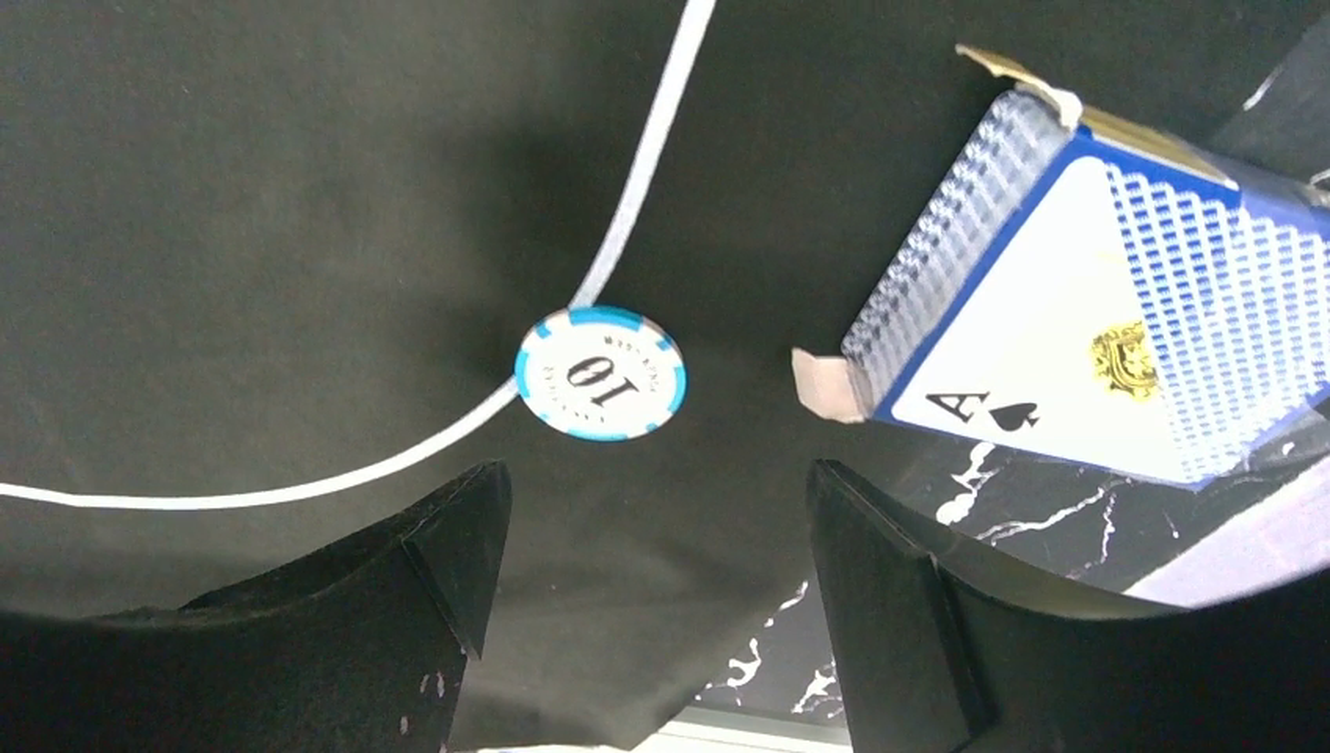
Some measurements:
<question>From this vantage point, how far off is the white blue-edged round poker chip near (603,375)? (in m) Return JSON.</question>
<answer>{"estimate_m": 0.160}</answer>
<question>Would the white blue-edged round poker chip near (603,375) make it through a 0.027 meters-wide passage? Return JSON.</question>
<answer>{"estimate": false}</answer>
